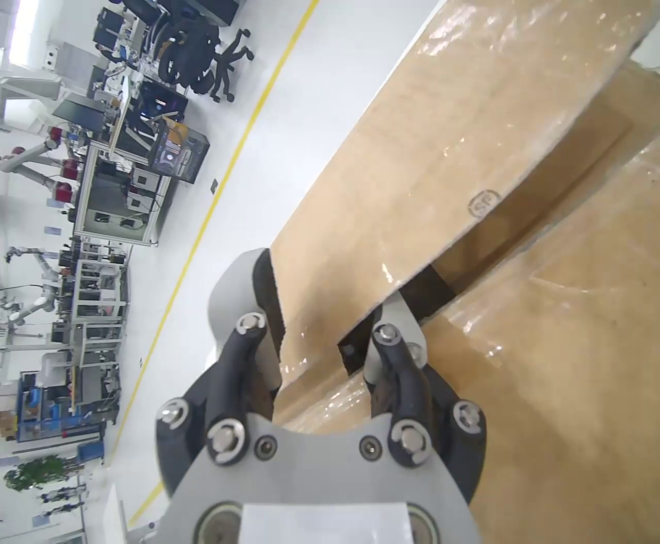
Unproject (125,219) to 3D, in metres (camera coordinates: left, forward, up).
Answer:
(2.314, 2.805, 0.638)

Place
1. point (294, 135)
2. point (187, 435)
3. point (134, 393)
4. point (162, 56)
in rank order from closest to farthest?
point (187, 435)
point (294, 135)
point (162, 56)
point (134, 393)

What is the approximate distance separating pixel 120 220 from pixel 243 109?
2.043 m

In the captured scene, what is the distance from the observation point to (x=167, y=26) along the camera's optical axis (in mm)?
1621

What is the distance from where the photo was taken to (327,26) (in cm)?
137.0

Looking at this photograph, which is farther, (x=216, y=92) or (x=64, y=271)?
(x=64, y=271)

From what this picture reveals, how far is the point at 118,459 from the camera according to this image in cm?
365.0

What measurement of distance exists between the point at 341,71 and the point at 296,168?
0.548 metres

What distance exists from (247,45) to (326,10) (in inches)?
40.30

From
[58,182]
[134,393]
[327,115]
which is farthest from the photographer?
[134,393]

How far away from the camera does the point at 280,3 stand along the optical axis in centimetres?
175.9

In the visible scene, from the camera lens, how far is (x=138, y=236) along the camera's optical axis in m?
2.972

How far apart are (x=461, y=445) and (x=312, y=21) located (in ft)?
7.121

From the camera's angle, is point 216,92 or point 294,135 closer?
point 294,135

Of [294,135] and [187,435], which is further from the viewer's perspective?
[294,135]

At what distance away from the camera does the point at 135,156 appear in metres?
2.399

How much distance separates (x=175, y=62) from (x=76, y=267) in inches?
143.73

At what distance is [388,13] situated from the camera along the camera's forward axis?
109.0cm

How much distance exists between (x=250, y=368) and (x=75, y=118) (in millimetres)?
3130

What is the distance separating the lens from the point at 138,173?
257.9 centimetres

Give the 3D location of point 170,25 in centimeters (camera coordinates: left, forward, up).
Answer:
(110.8, 163.0, 181.7)

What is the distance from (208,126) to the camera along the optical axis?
2395 millimetres

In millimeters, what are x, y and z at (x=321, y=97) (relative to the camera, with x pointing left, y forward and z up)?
(2, 1347, 989)
